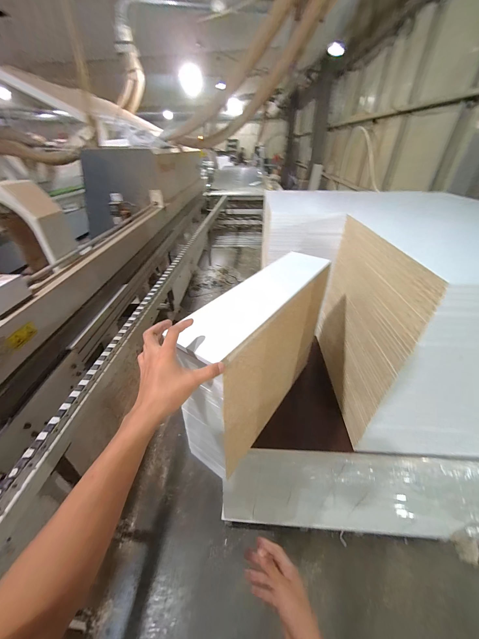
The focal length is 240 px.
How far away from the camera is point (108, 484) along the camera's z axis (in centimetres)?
29.0

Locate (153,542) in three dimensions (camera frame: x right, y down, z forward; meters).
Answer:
(-0.411, 1.074, 1.163)

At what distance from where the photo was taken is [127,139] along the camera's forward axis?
1905 millimetres

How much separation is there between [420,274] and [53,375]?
3.968 feet

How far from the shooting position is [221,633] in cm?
95.7

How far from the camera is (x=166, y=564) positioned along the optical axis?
1.10 metres

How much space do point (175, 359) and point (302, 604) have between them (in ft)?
1.40

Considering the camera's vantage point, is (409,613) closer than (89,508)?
No

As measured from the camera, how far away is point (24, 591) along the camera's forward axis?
0.762 feet

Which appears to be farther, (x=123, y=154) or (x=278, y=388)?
(x=123, y=154)

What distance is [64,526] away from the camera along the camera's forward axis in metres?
0.26

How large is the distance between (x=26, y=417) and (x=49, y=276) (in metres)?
0.53

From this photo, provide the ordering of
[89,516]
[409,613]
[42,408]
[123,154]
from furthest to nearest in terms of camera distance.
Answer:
[123,154], [409,613], [42,408], [89,516]

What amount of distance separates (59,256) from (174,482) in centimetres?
136.7

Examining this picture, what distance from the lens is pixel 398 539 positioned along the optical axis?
1.10m

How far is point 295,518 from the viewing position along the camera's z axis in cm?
102.1

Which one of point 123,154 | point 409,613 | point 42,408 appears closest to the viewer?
point 42,408

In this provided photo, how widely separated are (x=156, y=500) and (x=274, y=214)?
1776mm

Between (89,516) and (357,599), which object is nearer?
(89,516)

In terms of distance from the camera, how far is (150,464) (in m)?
1.46

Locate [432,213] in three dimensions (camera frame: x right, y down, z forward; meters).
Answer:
(1.325, -0.729, 1.659)

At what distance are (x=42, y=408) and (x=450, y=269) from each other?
2.31 meters

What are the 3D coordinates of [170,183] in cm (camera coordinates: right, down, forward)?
(-64.8, -126.9, 226.4)
